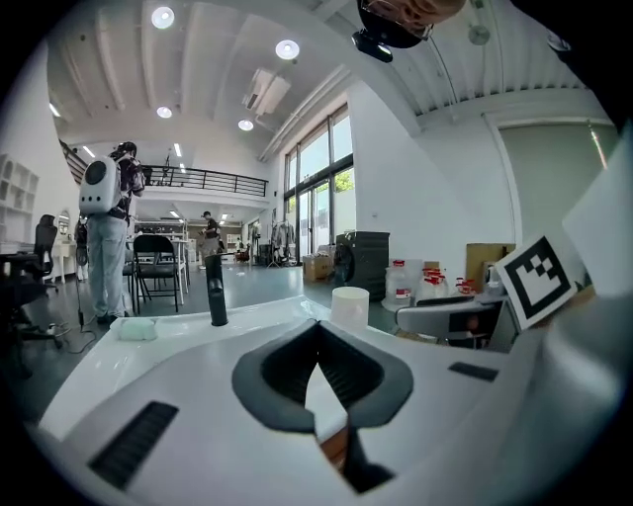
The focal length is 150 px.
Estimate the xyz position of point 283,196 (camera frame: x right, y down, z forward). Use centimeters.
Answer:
(-121.9, -200.4, 529.9)

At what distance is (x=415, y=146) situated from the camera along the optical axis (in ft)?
5.53

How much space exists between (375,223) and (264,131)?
18.466 ft

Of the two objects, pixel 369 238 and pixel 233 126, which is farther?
pixel 233 126

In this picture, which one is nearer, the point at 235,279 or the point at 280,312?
the point at 280,312

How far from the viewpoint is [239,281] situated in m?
2.70

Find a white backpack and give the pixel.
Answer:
(98,189)

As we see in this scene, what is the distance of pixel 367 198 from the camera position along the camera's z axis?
8.007 ft

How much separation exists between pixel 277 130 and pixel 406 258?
5736 mm

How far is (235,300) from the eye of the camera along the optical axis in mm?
1686

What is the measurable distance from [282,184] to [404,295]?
5.35m

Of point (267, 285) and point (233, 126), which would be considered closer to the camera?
point (267, 285)

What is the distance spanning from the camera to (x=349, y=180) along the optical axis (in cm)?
319.5

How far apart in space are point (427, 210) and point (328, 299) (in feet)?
5.78

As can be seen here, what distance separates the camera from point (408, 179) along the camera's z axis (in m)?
1.85

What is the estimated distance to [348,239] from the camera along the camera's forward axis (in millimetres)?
1706

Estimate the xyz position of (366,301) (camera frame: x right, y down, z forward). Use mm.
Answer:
(105, 109, 296)

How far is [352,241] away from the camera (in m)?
1.62
